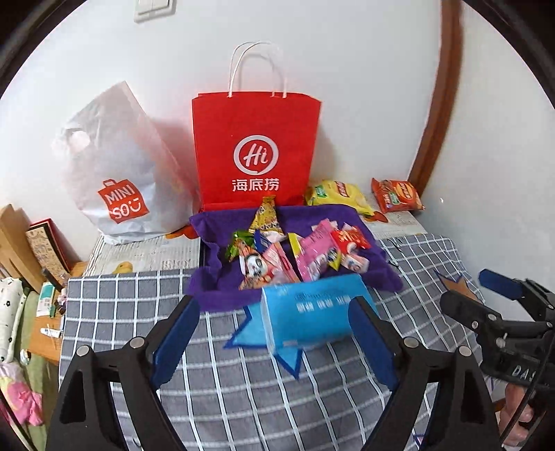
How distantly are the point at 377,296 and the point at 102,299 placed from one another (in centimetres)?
50.1

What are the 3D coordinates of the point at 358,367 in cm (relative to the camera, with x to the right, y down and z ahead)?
(12.3, 18.6, 25.5)

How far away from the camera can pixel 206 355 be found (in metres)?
0.258

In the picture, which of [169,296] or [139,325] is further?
[169,296]

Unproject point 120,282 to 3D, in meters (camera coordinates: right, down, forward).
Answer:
(-0.274, 0.075, 0.305)

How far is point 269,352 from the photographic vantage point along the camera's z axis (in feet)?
0.887

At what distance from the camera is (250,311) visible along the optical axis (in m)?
0.316

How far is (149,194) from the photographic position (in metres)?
0.333

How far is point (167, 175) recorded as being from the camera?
34.8 cm

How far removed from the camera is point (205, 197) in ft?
1.392

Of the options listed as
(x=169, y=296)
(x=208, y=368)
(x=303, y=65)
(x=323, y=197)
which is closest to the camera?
(x=208, y=368)

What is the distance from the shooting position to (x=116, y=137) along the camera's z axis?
23.2 centimetres

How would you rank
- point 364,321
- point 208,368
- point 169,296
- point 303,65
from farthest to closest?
point 303,65, point 169,296, point 208,368, point 364,321

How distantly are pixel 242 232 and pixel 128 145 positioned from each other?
0.248m

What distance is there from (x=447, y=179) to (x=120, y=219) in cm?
91.0

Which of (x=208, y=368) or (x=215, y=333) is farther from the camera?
(x=215, y=333)

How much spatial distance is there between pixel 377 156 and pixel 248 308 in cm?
56.5

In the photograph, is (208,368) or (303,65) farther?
(303,65)

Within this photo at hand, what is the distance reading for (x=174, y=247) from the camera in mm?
402

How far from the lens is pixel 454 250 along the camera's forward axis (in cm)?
47.2

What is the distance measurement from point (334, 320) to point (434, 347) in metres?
0.223

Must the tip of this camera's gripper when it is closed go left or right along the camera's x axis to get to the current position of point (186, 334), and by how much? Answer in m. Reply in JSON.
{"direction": "left", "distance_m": 0.043}

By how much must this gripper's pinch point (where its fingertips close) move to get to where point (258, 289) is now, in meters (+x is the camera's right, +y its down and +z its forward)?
(-0.023, 0.036, 0.175)

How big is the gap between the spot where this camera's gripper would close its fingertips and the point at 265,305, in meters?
0.157

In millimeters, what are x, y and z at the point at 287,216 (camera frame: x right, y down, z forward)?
(30, -55, 474)

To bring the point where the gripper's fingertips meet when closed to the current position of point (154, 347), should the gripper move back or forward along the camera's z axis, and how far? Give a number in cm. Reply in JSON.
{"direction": "back", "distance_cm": 6.4}

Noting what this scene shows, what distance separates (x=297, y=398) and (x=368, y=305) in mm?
211
